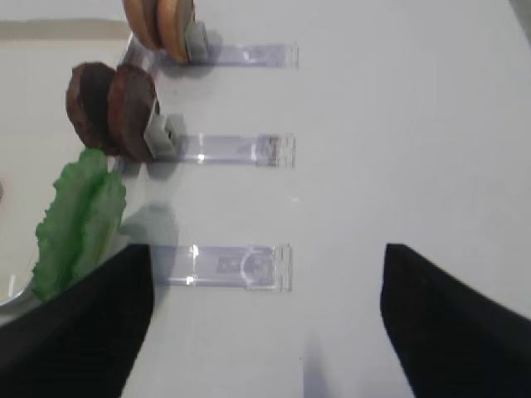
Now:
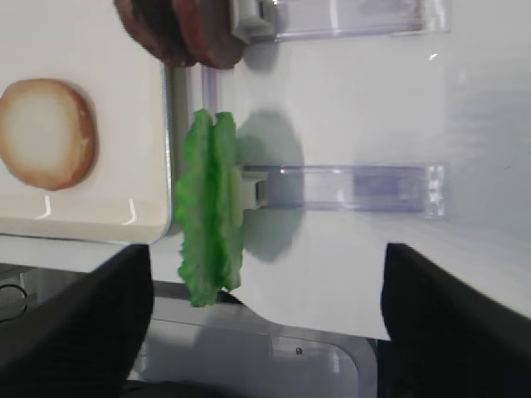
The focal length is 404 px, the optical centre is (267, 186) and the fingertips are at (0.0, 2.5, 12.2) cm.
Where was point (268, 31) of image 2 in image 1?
[171, 151]
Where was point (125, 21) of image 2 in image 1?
[69, 102]
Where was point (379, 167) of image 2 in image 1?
[239, 248]
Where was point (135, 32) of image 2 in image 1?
[73, 111]
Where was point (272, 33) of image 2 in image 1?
[174, 154]
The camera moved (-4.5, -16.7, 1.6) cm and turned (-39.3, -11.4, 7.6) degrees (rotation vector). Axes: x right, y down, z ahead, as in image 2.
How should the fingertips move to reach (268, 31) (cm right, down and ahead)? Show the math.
Match in image 1: (171, 151)
Lens distortion: small
Without the rotation = (171, 151) rotated by (39.3, 11.4, -7.6) degrees = (209, -184)
Disparity in y = -184 − 31 = -215 px
Pixels from centre = -184 − 186 = -370 px
Depth = (focal length × move down − pixels from centre × move ahead) ÷ disparity = (404 × (-16.7) − (-370) × 1.6) ÷ (-215) = (-6746.8 − (-592)) ÷ (-215) = -6154.8 ÷ (-215) = 28.6 cm
Right of the camera = (x − centre x) × depth ÷ focal length = (268 − 267) × 28.6 ÷ 404 = 0.1 cm
Down from the camera = (y − centre y) × depth ÷ focal length = (31 − 186) × 28.6 ÷ 404 = -11.0 cm
From the fingertips = (right, down, depth) − fingertips = (0.1, -11.0, 28.6) − (0.0, 2.5, 12.2) = (0.1, -13.5, 16.4) cm
Between the fingers? no
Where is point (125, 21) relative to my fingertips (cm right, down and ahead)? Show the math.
Match in image 1: (69, 102)
Lens distortion: small
Without the rotation = (69, 102) rotated by (39.3, 11.4, -7.6) degrees = (61, -236)
Disparity in y = -236 − 21 = -257 px
Pixels from centre = -236 − 186 = -422 px
Depth = (focal length × move down − pixels from centre × move ahead) ÷ disparity = (404 × (-16.7) − (-422) × 1.6) ÷ (-257) = (-6746.8 − (-675.2)) ÷ (-257) = -6071.6 ÷ (-257) = 23.6 cm
Right of the camera = (x − centre x) × depth ÷ focal length = (125 − 267) × 23.6 ÷ 404 = -8.3 cm
Down from the camera = (y − centre y) × depth ÷ focal length = (21 − 186) × 23.6 ÷ 404 = -9.6 cm
From the fingertips = (right, down, depth) − fingertips = (-8.3, -9.6, 23.6) − (0.0, 2.5, 12.2) = (-8.3, -12.1, 11.4) cm
Between the fingers? no
